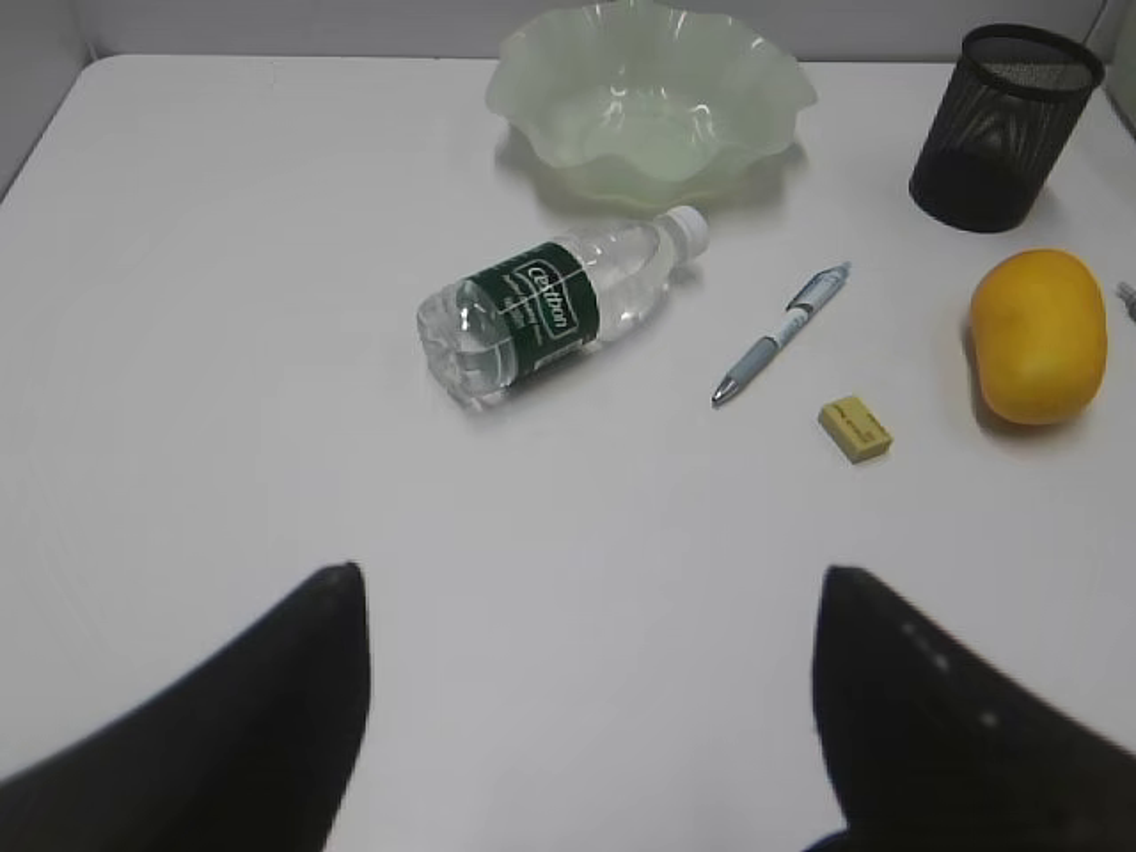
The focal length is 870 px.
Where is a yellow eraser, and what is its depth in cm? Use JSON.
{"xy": [849, 425], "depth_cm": 44.1}
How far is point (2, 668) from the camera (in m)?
0.352
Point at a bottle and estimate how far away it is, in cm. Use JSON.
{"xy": [581, 288], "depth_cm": 44.3}
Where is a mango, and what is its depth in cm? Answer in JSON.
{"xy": [1039, 332], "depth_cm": 43.8}
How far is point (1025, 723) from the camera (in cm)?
8.0
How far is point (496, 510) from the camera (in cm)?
41.1
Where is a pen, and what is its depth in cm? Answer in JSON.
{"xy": [826, 283], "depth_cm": 51.5}
